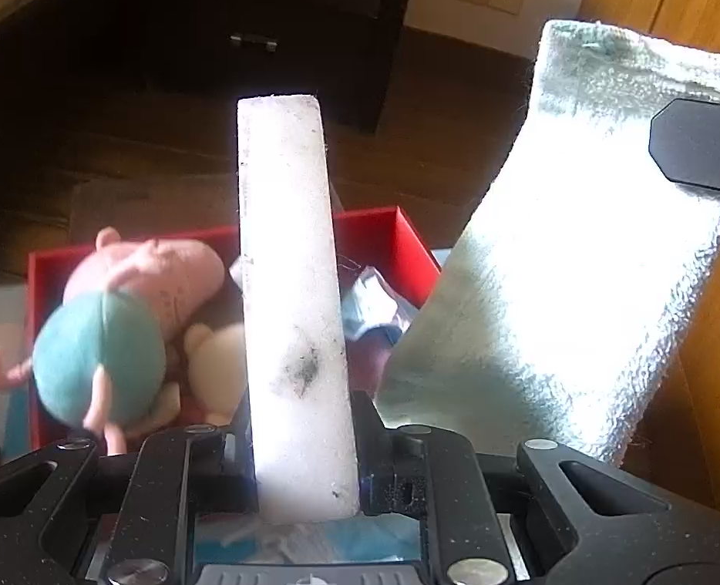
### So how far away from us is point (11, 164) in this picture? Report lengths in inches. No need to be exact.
That's 35 inches.

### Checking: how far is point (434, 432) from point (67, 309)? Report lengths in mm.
They're about 240 millimetres apart.

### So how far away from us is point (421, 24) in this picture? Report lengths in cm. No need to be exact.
It's roughly 132 centimetres from the lens.

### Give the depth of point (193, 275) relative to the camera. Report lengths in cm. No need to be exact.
Somewhere near 35 centimetres.

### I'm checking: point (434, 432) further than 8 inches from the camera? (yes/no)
no

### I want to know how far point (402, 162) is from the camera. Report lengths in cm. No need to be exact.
About 109 centimetres from the camera.

